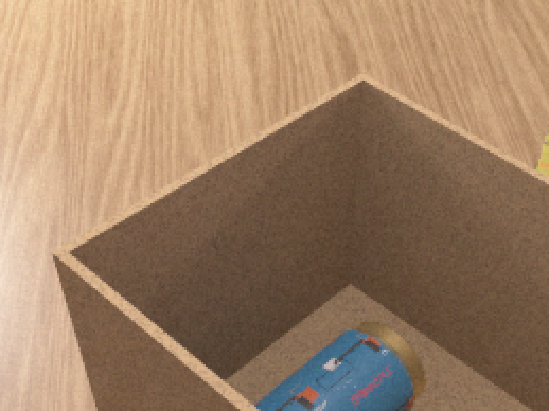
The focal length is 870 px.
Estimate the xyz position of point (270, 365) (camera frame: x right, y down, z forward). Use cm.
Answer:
(-0.3, 13.1, 71.1)

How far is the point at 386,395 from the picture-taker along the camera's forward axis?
608mm

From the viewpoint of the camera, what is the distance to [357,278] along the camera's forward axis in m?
0.76

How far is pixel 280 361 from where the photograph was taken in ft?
2.34

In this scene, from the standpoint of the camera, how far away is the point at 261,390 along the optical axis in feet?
2.27

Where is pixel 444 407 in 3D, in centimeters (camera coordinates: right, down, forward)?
(13.5, 16.2, 67.4)

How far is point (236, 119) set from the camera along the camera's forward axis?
0.96 metres

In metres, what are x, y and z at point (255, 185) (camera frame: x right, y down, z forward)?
(-0.012, -0.013, 0.600)

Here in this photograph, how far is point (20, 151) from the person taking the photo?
0.93 m

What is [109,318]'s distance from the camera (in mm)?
493

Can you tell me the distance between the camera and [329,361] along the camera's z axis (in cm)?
61.7

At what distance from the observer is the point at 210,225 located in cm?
58.7
